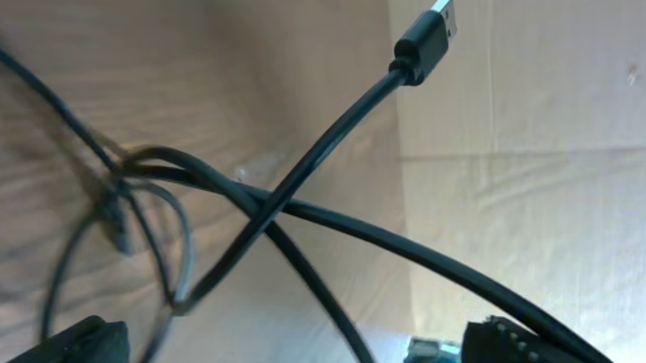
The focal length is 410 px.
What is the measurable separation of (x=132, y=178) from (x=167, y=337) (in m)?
0.10

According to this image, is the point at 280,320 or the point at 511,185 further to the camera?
the point at 511,185

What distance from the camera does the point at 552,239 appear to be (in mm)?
766

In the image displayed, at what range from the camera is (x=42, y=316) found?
18.0 centimetres

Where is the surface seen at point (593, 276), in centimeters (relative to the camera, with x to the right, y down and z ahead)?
(48.5, 17.1, 75.8)

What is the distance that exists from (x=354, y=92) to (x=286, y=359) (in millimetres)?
362

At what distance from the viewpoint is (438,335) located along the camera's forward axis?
911mm

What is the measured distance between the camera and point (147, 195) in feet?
0.79

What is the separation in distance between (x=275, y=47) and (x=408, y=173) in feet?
1.67

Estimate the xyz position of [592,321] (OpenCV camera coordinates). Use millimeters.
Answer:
(498, 261, 779)

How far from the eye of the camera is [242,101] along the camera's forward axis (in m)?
0.34

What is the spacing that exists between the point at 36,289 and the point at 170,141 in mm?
116

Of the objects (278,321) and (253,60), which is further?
(278,321)

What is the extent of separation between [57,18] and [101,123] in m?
0.05

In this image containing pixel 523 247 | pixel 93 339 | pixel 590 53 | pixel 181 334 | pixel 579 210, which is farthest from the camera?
pixel 523 247

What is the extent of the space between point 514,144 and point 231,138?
1.935ft

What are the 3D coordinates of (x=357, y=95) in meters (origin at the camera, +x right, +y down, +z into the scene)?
(0.049, -0.124, 0.602)

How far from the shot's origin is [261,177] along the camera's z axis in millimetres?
359

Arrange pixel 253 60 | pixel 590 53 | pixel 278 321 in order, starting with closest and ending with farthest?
pixel 253 60 < pixel 278 321 < pixel 590 53

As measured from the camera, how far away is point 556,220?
2.476 feet

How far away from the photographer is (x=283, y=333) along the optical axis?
1.265 ft

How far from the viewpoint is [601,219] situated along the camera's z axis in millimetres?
728

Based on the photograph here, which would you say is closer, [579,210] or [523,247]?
[579,210]
